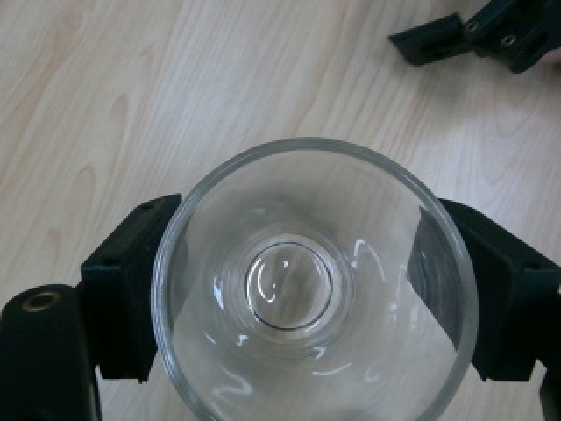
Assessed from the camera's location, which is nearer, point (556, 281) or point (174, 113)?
point (556, 281)

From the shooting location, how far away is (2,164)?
229 millimetres

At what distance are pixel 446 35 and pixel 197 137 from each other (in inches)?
5.84

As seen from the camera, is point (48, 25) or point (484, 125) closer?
point (484, 125)

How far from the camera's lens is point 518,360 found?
0.249ft

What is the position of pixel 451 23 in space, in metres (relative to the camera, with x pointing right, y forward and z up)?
(0.088, 0.199, 0.097)

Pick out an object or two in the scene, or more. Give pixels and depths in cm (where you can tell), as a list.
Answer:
- wooden table [71,106]: 23.6 cm
- clear drinking glass [307,281]

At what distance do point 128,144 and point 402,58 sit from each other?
0.176 meters

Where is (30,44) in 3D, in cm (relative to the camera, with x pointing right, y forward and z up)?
(-16.7, 24.5, 11.0)

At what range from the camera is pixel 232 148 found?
22.7 centimetres

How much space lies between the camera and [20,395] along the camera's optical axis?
0.048 meters

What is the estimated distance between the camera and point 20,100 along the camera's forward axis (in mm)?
237

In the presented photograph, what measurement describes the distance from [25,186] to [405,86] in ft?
0.785

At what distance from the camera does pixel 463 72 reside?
0.764 feet

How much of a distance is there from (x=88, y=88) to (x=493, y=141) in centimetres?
24.9

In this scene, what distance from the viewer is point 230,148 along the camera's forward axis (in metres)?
0.227

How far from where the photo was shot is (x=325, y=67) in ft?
0.776
